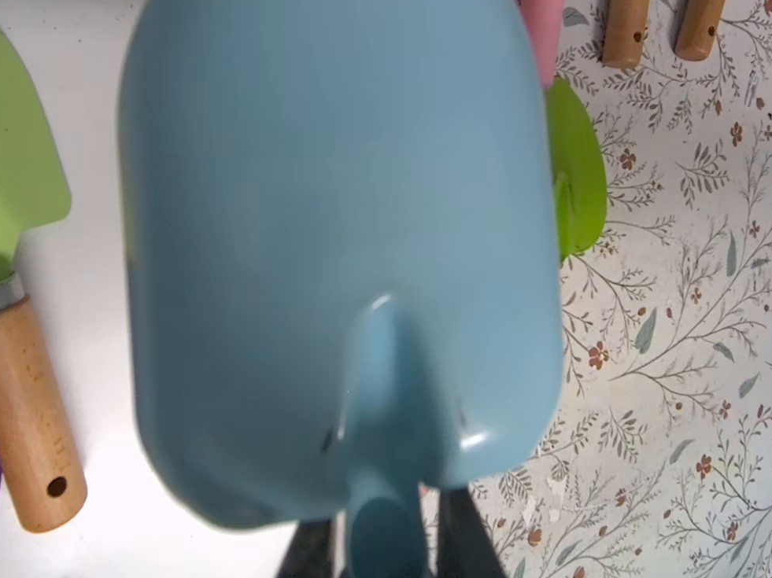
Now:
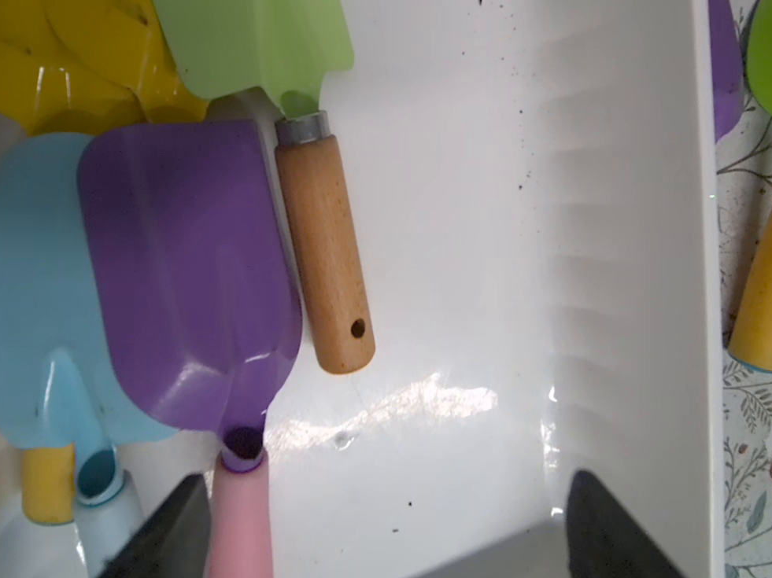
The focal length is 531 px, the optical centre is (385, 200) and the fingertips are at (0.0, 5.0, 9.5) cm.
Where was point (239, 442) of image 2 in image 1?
out of view
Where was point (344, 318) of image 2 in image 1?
[38, 480]
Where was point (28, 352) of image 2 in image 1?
out of view
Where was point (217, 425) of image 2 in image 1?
out of view
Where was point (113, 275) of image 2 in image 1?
out of view
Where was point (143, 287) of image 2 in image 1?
out of view
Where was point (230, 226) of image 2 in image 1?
out of view
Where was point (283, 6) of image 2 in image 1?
out of view
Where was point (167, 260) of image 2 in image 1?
out of view
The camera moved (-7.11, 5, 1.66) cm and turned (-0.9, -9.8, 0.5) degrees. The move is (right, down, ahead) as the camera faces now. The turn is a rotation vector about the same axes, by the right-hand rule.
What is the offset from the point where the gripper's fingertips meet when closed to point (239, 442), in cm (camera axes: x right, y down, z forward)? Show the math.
Same point in image 1: out of view, so can't triangulate
Depth ≈ 17.0 cm
Right of the camera ≈ -4.7 cm
Down from the camera ≈ 7.3 cm
Offset = (right, down, depth) − fingertips = (-4.7, 7.3, 17.0) − (0.0, 5.0, 9.5) = (-4.7, 2.3, 7.5) cm
Between the fingers? no
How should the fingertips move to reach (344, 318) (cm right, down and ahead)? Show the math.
Same point in image 1: (38, 480)
Lens distortion: small
With the camera's turn undone = (38, 480) rotated by (0.9, 9.8, -0.5) degrees = (160, 448)
Disparity in x = 160 − 344 = -184 px
Pixels from centre = 160 − 385 = -225 px
Depth = (focal length × move right − pixels from centre × move ahead) / disparity = (531 × (-7.11) − (-225) × 1.66) / (-184) = (-3775.41 − (-373.5)) / (-184) = -3401.91 / (-184) = 18.5 cm
Right of the camera ≈ -1.4 cm
Down from the camera ≈ 3.8 cm
Offset = (right, down, depth) − fingertips = (-1.4, 3.8, 18.5) − (0.0, 5.0, 9.5) = (-1.4, -1.2, 9.0) cm
Between the fingers? no
